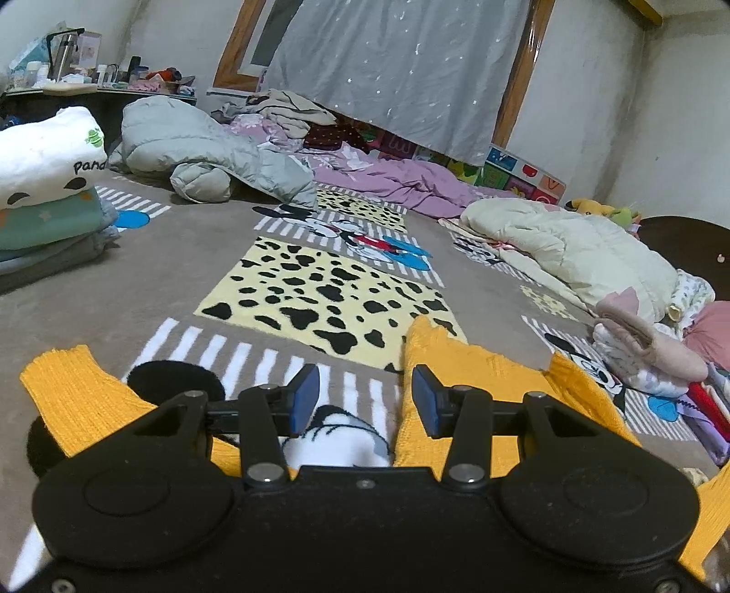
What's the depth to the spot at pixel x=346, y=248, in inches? The spot at pixel x=346, y=248 sits about 23.2 in away.
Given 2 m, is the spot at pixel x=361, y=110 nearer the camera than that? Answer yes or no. Yes
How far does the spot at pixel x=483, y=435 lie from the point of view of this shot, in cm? That's 7.3 cm.
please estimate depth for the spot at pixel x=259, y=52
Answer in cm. That's 135.9 cm.
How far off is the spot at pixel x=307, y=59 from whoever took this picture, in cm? Depth: 130.2 cm.
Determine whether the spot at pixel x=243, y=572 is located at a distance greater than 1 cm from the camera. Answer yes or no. Yes
